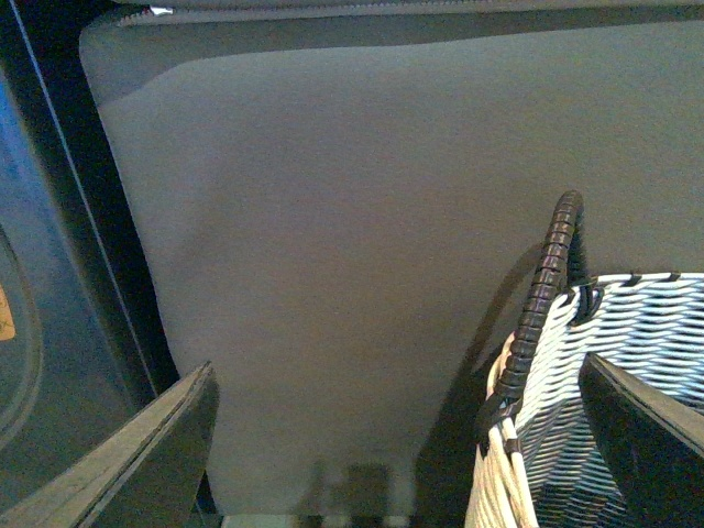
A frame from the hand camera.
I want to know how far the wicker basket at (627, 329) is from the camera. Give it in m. about 0.323 m
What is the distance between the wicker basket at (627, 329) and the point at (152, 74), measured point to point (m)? about 0.362 m
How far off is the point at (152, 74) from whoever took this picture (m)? about 0.246 m
